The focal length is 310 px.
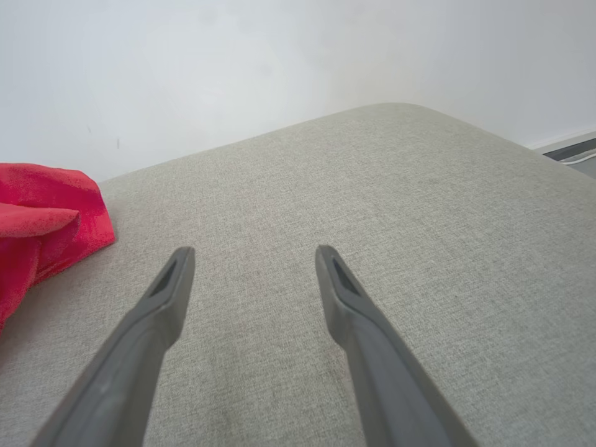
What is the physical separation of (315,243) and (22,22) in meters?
0.49

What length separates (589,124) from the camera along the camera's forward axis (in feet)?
2.45

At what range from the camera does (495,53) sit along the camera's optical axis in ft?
1.87

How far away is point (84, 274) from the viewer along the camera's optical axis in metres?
0.20

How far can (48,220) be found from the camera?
176mm

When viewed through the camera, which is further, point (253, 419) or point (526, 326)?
point (526, 326)

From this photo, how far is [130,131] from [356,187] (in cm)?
40.5

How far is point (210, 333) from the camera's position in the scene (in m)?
0.16

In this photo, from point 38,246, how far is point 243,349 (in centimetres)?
15.2

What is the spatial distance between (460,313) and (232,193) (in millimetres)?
185

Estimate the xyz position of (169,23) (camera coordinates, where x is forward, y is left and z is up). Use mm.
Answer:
(410, 181, 284)

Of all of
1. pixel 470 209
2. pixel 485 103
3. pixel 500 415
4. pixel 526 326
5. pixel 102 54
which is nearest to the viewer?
pixel 500 415

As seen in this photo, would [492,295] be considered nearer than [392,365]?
No

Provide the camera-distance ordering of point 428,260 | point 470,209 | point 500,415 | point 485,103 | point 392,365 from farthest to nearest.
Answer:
1. point 485,103
2. point 470,209
3. point 428,260
4. point 500,415
5. point 392,365

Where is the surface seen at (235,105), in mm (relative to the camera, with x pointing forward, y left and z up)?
(498, 103, 195)

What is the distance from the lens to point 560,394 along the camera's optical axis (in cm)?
13.1

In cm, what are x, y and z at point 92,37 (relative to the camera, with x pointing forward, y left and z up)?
(38.9, 28.5, 26.0)

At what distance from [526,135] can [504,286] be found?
0.70m

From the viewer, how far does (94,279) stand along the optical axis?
0.20 metres

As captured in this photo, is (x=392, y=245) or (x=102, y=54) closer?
(x=392, y=245)

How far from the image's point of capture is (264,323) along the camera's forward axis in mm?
163

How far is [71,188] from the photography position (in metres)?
0.21

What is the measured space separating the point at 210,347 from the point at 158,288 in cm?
8.4
